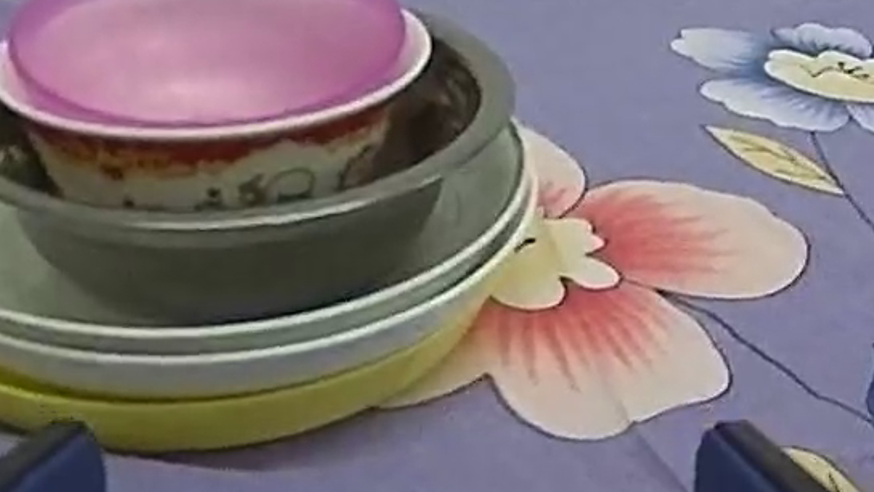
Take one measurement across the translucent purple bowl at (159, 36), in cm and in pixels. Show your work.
Actual size ≈ 10.4 cm
Edges: (4, 46), (415, 31)
Apparent size = √((415 - 4)² + (46 - 31)²) = 411 px
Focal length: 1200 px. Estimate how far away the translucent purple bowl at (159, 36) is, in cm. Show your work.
Distance = focal length · actual size / apparent size = 1200 · 10.4 / 411 = 30.4 cm
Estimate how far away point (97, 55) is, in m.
0.294
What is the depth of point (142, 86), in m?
0.290
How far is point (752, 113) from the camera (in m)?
0.441
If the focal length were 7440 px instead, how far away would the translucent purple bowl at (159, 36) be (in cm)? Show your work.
Distance = focal length · actual size / apparent size = 7440 · 10.4 / 411 = 188.3 cm
